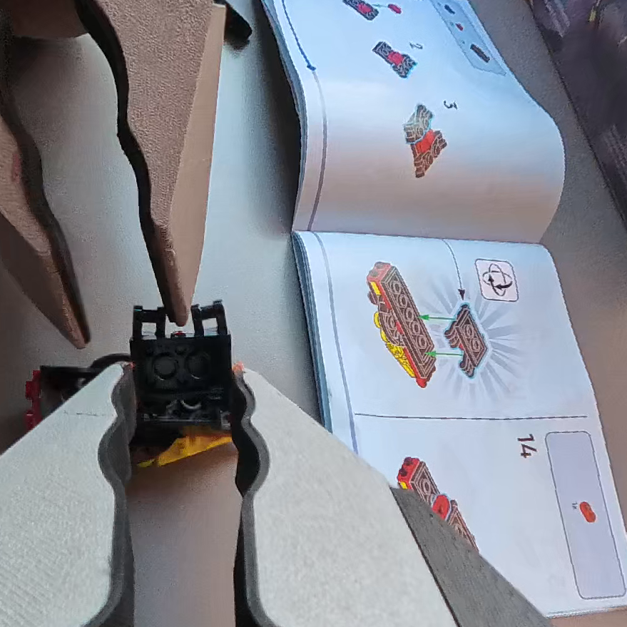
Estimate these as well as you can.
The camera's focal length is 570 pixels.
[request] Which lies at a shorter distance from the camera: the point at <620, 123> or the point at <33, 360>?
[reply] point at <33, 360>
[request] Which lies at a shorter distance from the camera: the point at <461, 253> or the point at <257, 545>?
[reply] point at <257, 545>
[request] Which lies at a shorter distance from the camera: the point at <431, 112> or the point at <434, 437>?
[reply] point at <434, 437>
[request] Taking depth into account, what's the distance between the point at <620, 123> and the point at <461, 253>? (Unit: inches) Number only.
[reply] 3.9
